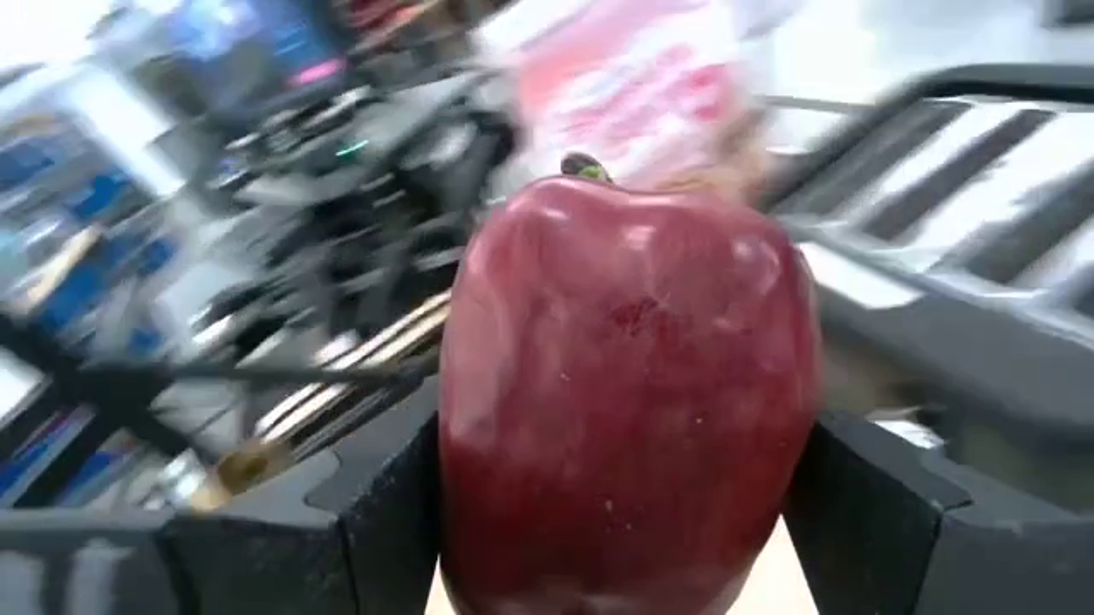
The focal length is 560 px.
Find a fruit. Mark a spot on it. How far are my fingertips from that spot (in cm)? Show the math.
Where the fingertips would meet: at (602, 405), depth ≈ 10.9 cm
Fruit: at (628, 356), depth ≈ 7.2 cm
Ahead = object depth - fingertip depth = 7.2 - 10.9 = -3.7 cm
Right of the fingertips ≈ 0.0 cm
Down from the fingertips ≈ -1.3 cm
Straight-line distance = √(ahead² + right² + down²) = √((-3.7)² + 0.0² + (-1.3)²) = 3.9 cm
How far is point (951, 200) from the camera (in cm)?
31.3
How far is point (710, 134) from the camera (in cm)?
50.7
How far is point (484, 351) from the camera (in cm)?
7.7
